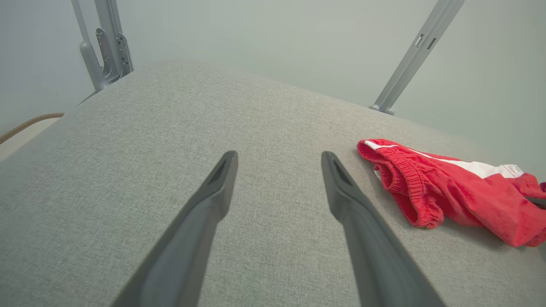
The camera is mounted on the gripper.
Input: From the camera, how far is point (x=95, y=218)?
Output: 18.6 centimetres
Input: Which one is closer up, point (x=408, y=178) or point (x=341, y=149)?
Output: point (x=408, y=178)
Input: Does point (x=184, y=125) sit beyond the 20 centimetres mark from the camera? (yes/no)
Output: yes
Input: How far back from the lens is point (x=250, y=215)?
Output: 21.7 centimetres
Input: So how far away from us is point (x=304, y=28) in this picture?
Output: 63.9 centimetres
